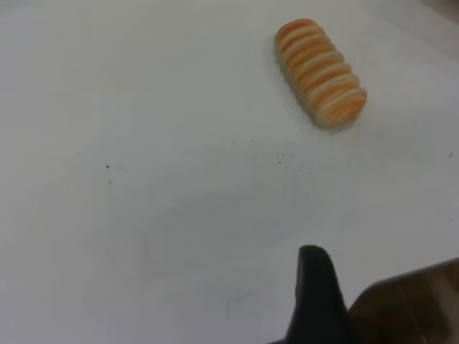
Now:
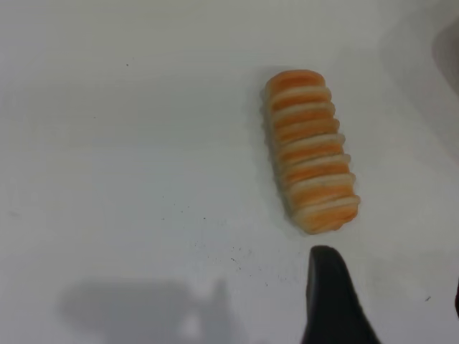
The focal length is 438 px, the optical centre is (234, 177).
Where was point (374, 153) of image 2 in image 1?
[374, 70]
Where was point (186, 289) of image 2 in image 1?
[254, 185]
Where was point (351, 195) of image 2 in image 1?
[356, 87]
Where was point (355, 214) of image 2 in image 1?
[363, 102]
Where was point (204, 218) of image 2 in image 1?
[256, 141]
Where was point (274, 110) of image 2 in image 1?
[282, 52]
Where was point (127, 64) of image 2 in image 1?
[180, 64]
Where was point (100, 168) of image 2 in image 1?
[177, 127]
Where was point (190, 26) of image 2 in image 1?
[216, 30]
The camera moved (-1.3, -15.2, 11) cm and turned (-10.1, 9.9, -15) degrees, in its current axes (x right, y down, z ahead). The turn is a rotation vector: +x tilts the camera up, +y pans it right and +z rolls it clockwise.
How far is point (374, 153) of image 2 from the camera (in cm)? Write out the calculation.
In image 1: (374, 70)
Lens distortion: small
Corrected for the turn = (374, 70) rotated by (10.1, -9.9, 15) degrees = (333, 23)
Disparity in y = 23 − 153 = -130 px
Pixels from centre = 23 − 177 = -154 px
Depth = (focal length × move down − pixels from centre × move ahead) ÷ disparity = (438 × (-15.2) − (-154) × 11) ÷ (-130) = (-6657.6 − (-1694)) ÷ (-130) = -4963.6 ÷ (-130) = 38.2 cm
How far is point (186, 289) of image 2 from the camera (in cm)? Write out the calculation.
In image 1: (254, 185)
Lens distortion: small
Corrected for the turn = (254, 185) rotated by (10.1, -9.9, 15) degrees = (186, 103)
Disparity in y = 103 − 289 = -186 px
Pixels from centre = 103 − 177 = -74 px
Depth = (focal length × move down − pixels from centre × move ahead) ÷ disparity = (438 × (-15.2) − (-74) × 11) ÷ (-186) = (-6657.6 − (-814)) ÷ (-186) = -5843.6 ÷ (-186) = 31.4 cm
